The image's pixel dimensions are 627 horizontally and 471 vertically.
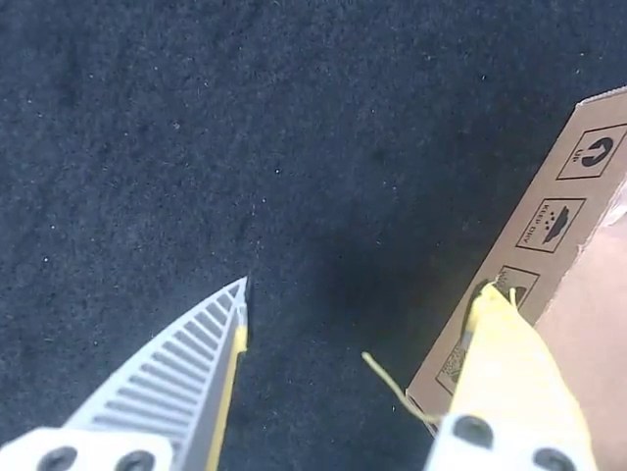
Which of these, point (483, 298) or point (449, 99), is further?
point (449, 99)

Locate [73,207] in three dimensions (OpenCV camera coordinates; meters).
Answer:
(-0.083, -0.008, 0.164)

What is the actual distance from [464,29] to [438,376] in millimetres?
138

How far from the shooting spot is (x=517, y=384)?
8.8 centimetres

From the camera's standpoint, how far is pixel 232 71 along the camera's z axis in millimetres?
167

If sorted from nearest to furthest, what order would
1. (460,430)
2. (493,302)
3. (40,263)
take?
(460,430) < (493,302) < (40,263)

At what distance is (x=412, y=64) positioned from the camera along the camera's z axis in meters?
0.18

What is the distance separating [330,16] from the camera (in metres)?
0.17

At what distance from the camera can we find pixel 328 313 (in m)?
0.18

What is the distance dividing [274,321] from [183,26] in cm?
11.6

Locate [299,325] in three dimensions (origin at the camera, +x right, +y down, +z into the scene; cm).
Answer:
(-0.1, 3.9, 18.1)

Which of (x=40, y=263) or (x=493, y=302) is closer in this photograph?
(x=493, y=302)

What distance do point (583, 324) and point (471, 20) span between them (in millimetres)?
140

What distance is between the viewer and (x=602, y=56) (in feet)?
0.62

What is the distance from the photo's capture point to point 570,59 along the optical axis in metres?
0.19

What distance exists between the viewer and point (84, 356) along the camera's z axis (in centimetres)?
17.1

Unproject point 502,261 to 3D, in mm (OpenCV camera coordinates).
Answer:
(80, 13, 178)

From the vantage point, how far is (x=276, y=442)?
7.29 inches

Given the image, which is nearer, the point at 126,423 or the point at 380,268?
the point at 126,423

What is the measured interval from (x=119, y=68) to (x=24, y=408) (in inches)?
5.22

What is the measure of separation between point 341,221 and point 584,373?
0.437 ft

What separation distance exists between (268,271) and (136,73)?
88mm

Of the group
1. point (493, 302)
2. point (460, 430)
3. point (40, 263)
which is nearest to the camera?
point (460, 430)
